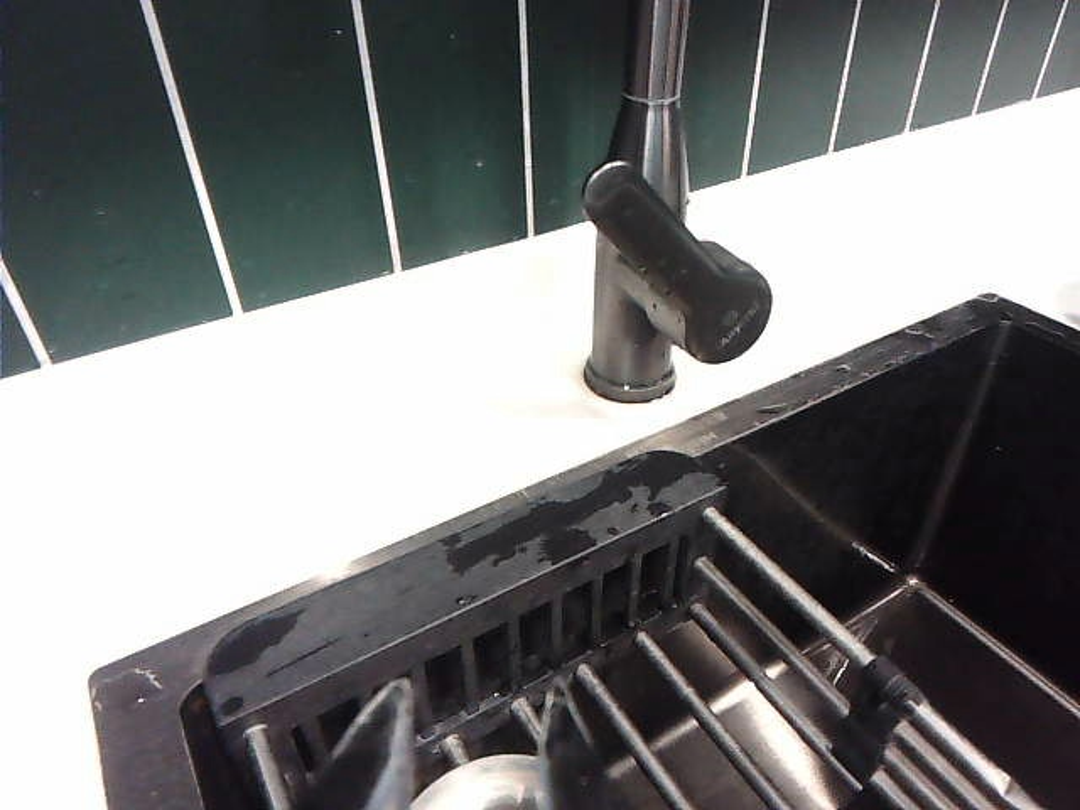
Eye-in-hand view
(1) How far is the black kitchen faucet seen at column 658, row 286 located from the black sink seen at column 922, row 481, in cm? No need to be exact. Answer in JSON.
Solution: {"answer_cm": 29}
